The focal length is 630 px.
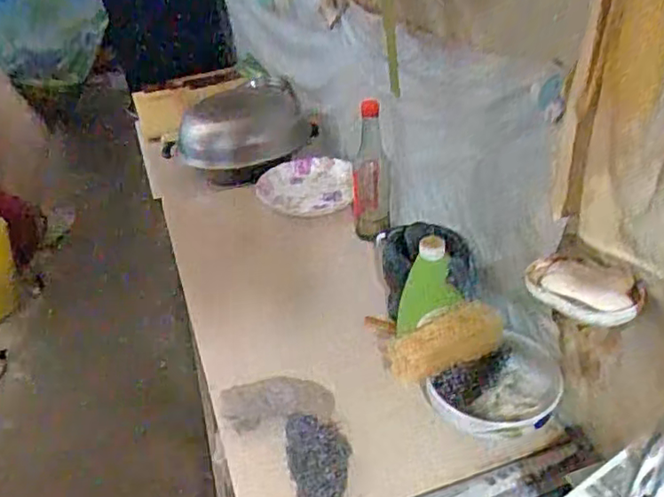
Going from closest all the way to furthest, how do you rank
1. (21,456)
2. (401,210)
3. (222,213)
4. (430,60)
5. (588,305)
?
(588,305), (430,60), (401,210), (222,213), (21,456)

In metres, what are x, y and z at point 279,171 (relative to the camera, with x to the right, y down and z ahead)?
(-0.105, -0.153, 1.248)

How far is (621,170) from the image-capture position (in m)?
0.413

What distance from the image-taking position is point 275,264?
4.094ft

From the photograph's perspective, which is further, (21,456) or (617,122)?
(21,456)

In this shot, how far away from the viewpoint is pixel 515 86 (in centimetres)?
67.1

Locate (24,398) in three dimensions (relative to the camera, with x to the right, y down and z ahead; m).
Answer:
(-0.952, 0.466, 1.943)

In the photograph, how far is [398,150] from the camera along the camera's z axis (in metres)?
0.972

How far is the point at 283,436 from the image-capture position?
748 millimetres

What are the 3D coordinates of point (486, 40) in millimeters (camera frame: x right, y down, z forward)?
(167, -225, 678)

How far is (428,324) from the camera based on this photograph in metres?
0.752

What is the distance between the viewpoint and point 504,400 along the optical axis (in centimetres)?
75.7

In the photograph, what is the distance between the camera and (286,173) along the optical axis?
1.250m

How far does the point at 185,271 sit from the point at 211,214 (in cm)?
17.1

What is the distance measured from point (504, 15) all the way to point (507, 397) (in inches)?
17.37

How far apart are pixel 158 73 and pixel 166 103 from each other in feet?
0.359

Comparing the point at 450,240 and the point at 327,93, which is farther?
the point at 327,93

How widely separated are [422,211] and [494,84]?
0.300 meters

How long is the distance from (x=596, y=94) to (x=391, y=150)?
56.7cm

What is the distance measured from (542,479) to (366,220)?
501 millimetres

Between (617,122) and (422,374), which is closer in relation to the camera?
(617,122)

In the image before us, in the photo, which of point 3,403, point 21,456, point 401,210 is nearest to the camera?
point 401,210

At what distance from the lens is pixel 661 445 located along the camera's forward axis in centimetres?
31.1
